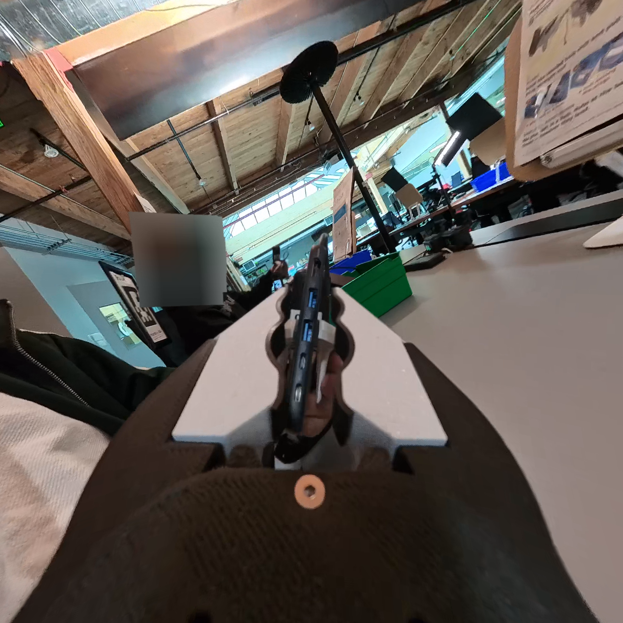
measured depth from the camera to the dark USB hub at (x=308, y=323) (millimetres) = 152
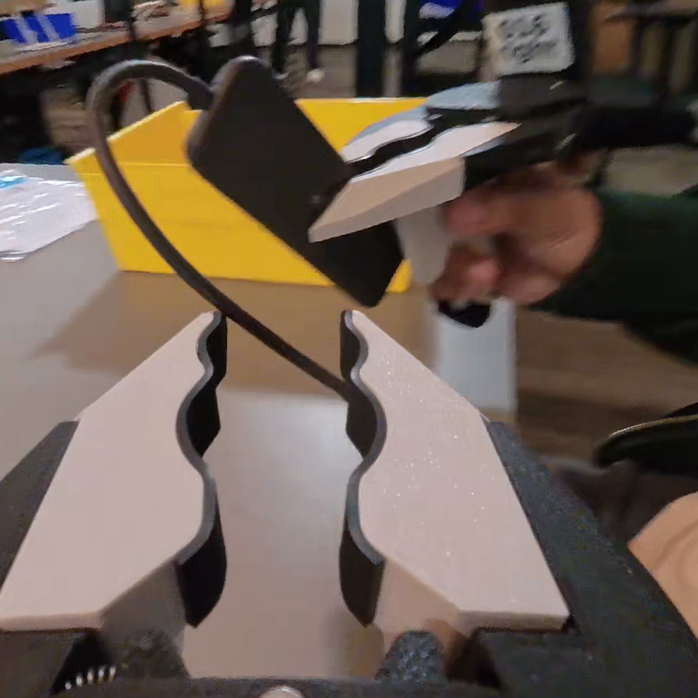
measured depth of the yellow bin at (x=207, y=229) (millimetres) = 420
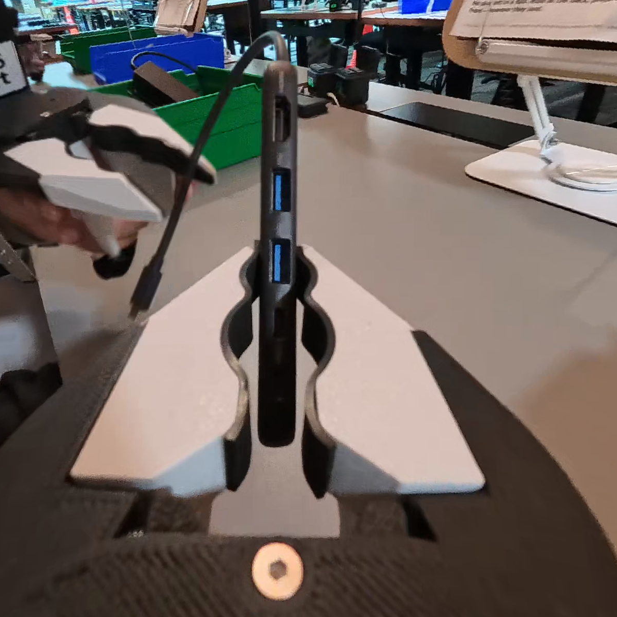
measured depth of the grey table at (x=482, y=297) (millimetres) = 338
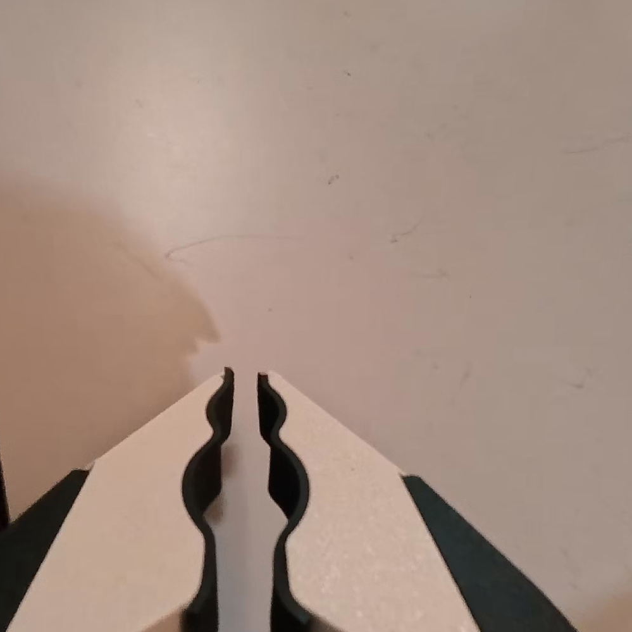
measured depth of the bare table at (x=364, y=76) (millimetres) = 263
